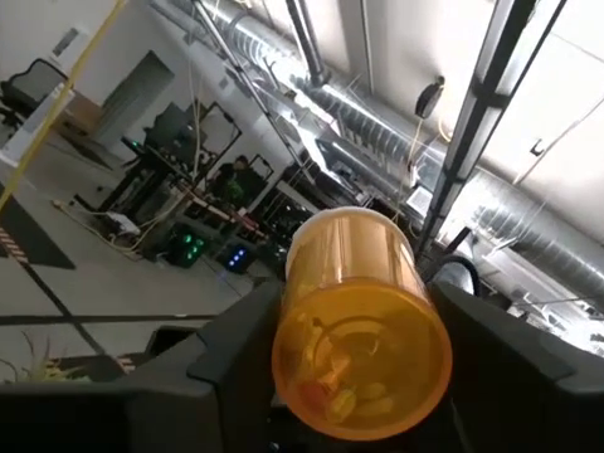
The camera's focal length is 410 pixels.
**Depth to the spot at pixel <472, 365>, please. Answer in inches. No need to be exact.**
Estimated at 3 inches.

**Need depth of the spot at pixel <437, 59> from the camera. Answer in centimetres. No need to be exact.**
I'd estimate 320 centimetres.

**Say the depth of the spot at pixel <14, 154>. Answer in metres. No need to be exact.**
I'd say 3.99 metres.

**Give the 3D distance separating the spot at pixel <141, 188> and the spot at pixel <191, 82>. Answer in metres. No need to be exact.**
Best guess: 2.14 metres.

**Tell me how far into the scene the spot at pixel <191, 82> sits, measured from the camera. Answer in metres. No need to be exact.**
Roughly 5.72 metres from the viewpoint.

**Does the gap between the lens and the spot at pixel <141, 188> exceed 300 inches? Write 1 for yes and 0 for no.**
0

